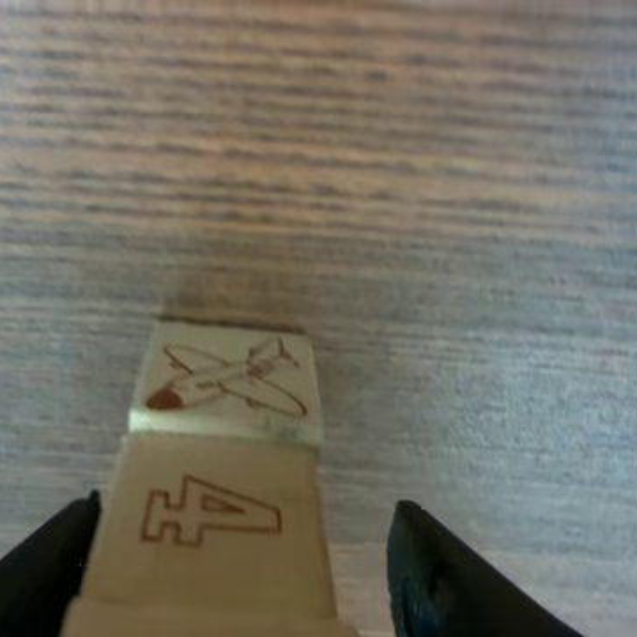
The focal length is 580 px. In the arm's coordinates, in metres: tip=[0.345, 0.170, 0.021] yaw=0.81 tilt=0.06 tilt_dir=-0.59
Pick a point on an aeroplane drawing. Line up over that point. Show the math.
Aeroplane drawing: pixel (223, 383)
Spot straight below the gripper: (244, 408)
Offset right in the image ≈ -0.004 m
Offset up in the image ≈ 0.021 m
Image right, in the arm's axes = (cos(yaw), sin(yaw)) = (cos(0.81), sin(0.81)) = (0.689, 0.724)
Image up, in the arm's axes = (-sin(yaw), cos(yaw)) = (-0.724, 0.689)
Move = offset right × image right + offset up × image up = -0.004 × (0.689, 0.724) + 0.021 × (-0.724, 0.689) = (-0.018, 0.012) m
Goal = tip + move = (0.345, 0.170) + (-0.018, 0.012) = (0.327, 0.182) m
Distance to move = √((-0.018)² + 0.012²) = 0.022 m
Lined up already (within 0.02 m)? 0.022 ≥ 0.02, so no
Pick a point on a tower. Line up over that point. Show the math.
Tower: pixel (214, 496)
Spot straight below the gripper: (244, 408)
Offset right in the image ≈ -0.005 m
Offset up in the image ≈ 0.018 m, ignoring height (the point only appears below the landing spot because of the viewpoint)
Image right, in the arm's axes = (cos(yaw), sin(yaw)) = (cos(0.81), sin(0.81)) = (0.689, 0.724)
Image up, in the arm's axes = (-sin(yaw), cos(yaw)) = (-0.724, 0.689)
Move = offset right × image right + offset up × image up = -0.005 × (0.689, 0.724) + 0.018 × (-0.724, 0.689) = (-0.016, 0.009) m
Goal = tip + move = (0.345, 0.170) + (-0.016, 0.009) = (0.329, 0.179) m
Distance to move = √((-0.016)² + 0.009²) = 0.018 m
Lined up already (within 0.02 m)? 0.018 < 0.02, so yes
